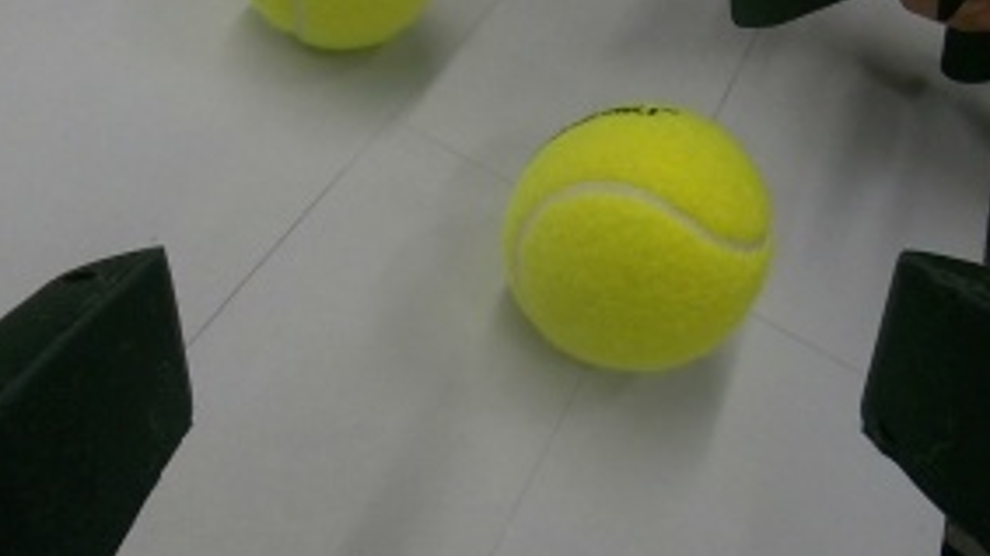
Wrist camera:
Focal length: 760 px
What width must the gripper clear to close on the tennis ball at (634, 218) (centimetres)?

6.2 centimetres

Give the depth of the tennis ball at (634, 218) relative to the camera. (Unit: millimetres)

164 millimetres

